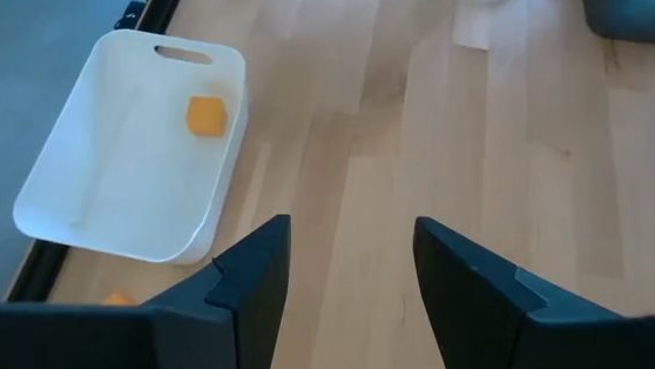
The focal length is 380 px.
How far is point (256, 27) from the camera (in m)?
0.468
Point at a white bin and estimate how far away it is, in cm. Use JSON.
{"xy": [82, 203], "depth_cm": 36.5}
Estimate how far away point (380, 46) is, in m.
0.462
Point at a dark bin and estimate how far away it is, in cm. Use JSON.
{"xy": [633, 0], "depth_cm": 44.2}
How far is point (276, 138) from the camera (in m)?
0.411
